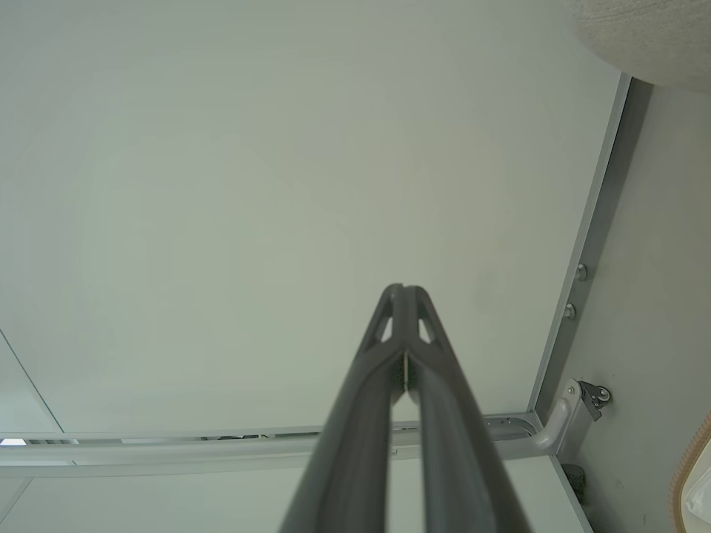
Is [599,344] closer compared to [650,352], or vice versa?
[650,352]

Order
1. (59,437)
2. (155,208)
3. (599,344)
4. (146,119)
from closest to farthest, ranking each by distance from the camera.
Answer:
(146,119)
(155,208)
(599,344)
(59,437)

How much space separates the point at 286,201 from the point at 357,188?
0.406 feet

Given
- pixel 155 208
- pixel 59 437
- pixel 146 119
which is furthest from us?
pixel 59 437

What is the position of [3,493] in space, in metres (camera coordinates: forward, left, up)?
(0.769, 0.724, -0.466)

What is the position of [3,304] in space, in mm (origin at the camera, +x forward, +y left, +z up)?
(716, 656, -71)

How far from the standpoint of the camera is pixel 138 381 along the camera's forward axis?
819mm

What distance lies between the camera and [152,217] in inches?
25.36

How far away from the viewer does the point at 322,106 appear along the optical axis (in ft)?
1.861

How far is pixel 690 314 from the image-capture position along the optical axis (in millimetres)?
490

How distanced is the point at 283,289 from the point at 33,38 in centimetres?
51.6

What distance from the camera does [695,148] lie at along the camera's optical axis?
0.475 meters

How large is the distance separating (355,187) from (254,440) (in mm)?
636

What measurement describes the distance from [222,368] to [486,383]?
0.601 metres

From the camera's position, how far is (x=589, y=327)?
2.456ft

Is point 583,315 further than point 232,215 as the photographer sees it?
Yes

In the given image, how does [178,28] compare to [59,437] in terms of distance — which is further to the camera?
[59,437]

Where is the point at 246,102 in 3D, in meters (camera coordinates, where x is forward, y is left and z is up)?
(0.564, 0.163, 0.248)

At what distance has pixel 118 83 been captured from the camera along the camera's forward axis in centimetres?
54.9

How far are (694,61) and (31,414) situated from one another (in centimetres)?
123.0

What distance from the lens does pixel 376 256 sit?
2.254 feet

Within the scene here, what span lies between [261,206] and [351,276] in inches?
8.14

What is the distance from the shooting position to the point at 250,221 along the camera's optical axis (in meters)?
0.652
